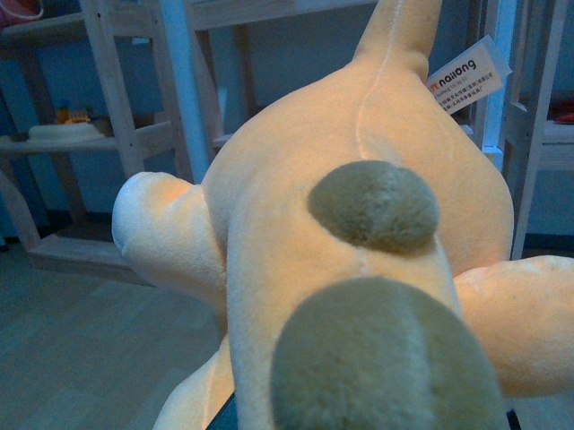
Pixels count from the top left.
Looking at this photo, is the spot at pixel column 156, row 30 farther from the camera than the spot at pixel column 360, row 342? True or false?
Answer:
true
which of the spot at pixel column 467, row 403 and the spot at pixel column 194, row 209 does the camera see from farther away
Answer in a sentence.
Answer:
Of the spot at pixel column 467, row 403 and the spot at pixel column 194, row 209, the camera is farther from the spot at pixel column 194, row 209.
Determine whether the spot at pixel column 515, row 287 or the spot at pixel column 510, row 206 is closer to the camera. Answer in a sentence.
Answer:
Out of the spot at pixel column 515, row 287 and the spot at pixel column 510, row 206, closest to the camera is the spot at pixel column 515, row 287.
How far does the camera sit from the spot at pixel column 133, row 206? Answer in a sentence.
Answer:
From the viewpoint of this photo, the spot at pixel column 133, row 206 is 13.0 cm away.
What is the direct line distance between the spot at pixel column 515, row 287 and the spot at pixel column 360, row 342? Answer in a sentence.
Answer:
The spot at pixel column 515, row 287 and the spot at pixel column 360, row 342 sit about 7.0 cm from each other.
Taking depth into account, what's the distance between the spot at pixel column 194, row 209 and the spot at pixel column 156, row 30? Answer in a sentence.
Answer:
From the spot at pixel column 194, row 209 to the spot at pixel column 156, row 30 it is 108.1 cm.
